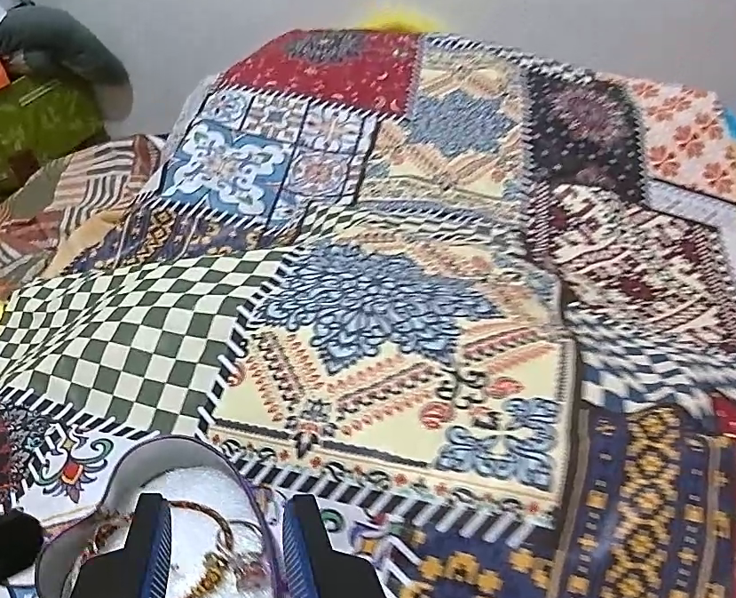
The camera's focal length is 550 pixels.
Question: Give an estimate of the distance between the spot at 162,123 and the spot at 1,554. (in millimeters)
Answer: 1743 millimetres

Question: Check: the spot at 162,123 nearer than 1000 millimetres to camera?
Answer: no

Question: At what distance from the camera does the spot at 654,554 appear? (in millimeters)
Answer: 189 millimetres

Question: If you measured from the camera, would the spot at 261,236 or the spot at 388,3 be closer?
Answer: the spot at 261,236

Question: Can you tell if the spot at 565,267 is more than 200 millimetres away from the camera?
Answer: yes

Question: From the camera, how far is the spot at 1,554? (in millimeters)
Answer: 105 millimetres

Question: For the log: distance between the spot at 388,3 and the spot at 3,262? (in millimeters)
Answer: 1075 millimetres

